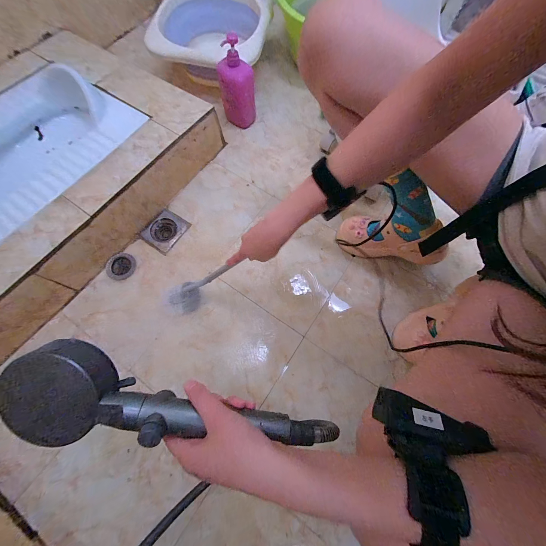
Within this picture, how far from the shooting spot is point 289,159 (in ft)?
2.44

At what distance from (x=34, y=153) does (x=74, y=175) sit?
253 mm

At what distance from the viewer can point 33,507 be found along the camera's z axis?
0.46 metres

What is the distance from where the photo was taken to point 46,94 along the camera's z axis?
72.2 centimetres

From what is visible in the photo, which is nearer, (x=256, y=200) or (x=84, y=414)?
(x=84, y=414)

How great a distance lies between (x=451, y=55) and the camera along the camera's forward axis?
0.663 ft

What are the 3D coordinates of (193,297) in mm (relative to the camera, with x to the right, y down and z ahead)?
(-202, 62, 604)

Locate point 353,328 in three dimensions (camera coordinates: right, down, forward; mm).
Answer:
(198, 136, 581)

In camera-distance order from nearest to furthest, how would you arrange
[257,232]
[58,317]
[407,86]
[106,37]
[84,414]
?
[84,414] < [407,86] < [257,232] < [58,317] < [106,37]

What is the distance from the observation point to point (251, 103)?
74.9 centimetres

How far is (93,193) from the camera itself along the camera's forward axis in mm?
567

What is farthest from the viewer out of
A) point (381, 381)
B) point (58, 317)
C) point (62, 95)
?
point (62, 95)

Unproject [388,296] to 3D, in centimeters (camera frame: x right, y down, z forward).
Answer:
(29.2, 6.0, 59.9)

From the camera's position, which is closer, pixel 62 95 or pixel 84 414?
pixel 84 414

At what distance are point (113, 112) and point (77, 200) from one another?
28.3cm

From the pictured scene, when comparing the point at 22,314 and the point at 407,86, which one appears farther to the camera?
the point at 22,314

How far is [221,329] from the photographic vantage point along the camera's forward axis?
0.60m

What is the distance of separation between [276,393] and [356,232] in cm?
43.7

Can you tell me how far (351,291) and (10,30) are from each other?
1.29 meters

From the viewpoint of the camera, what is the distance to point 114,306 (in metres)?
0.61

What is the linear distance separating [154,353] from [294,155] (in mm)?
688

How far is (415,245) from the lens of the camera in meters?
0.57

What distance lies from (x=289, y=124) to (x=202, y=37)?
45.6cm
